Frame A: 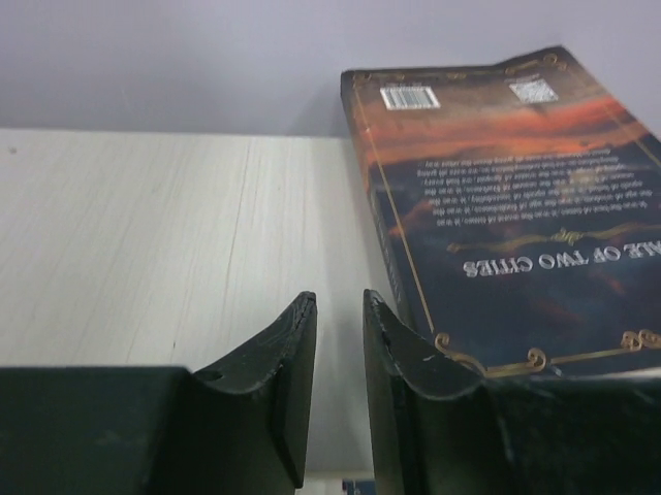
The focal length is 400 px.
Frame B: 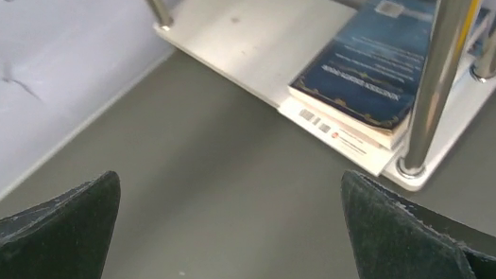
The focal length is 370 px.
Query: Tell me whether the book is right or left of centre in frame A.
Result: right
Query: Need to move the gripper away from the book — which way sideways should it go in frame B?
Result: left
